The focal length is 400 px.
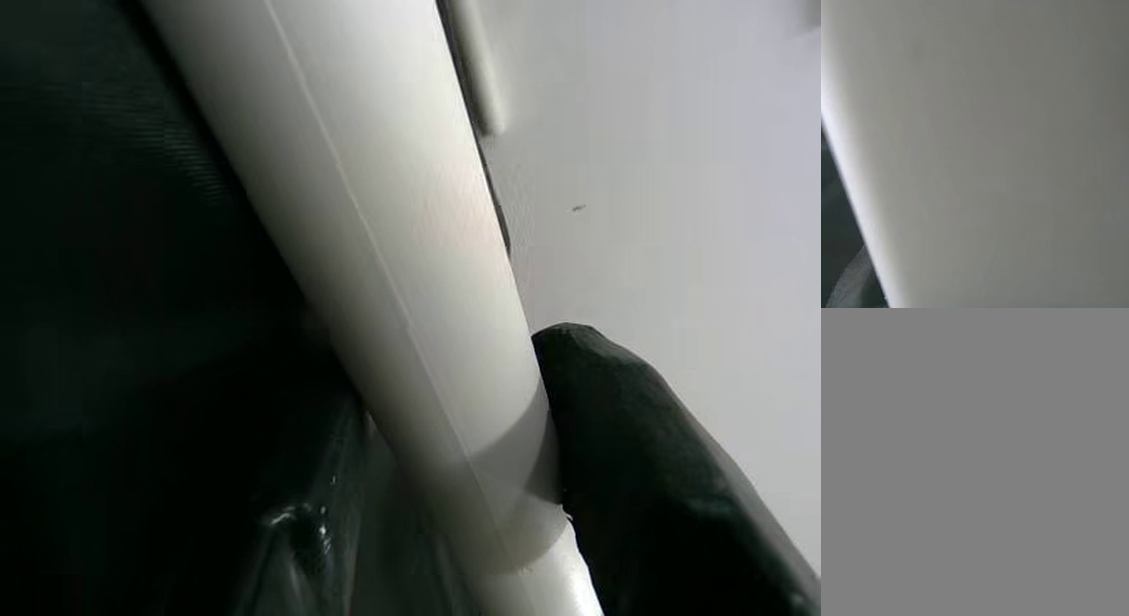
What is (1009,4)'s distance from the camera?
0.146 feet

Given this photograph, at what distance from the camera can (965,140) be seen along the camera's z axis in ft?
0.172

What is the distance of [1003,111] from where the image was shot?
50 millimetres

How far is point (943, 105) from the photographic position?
5.1 centimetres

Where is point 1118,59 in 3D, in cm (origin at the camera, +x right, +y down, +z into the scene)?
(1.7, -1.1, 4.5)

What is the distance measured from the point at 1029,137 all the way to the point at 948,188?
0.044 ft

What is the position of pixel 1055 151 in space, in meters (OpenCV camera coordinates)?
(0.010, 0.000, 0.051)

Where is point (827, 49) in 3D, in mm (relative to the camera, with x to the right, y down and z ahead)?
(-18, -13, 50)

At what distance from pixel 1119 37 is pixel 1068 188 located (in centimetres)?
2.0

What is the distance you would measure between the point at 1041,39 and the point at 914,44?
15mm

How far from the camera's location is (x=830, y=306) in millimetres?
63

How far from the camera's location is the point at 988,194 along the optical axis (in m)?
0.055

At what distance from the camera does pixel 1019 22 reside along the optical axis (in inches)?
1.78

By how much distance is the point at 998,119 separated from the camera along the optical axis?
0.050 metres

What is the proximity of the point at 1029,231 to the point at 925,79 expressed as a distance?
0.081 feet

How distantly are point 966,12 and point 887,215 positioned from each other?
0.098 feet

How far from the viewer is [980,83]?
0.049 m
